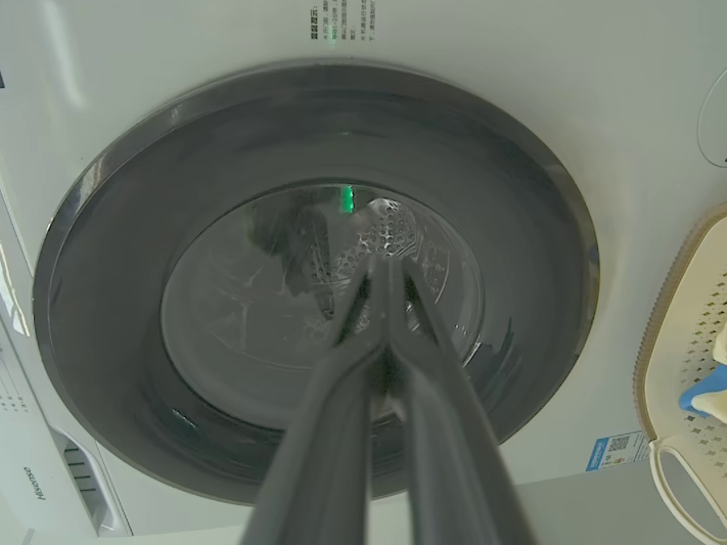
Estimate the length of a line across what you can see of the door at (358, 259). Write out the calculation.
Actual size ≈ 39.6 cm
Endpoints: (40, 337), (584, 205)
Size in pixels = sqrt((584 - 40)^2 + (337 - 205)^2) = 560 px
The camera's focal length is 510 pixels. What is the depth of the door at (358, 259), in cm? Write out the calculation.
Depth = focal length * actual size / size in pixels = 510 * 39.6 / 560 = 36.1 cm
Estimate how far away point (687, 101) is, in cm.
39.0
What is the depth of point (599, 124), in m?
0.39
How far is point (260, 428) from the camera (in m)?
0.48
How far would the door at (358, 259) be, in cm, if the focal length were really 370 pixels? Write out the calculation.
Depth = focal length * actual size / size in pixels = 370 * 39.6 / 560 = 26.2 cm
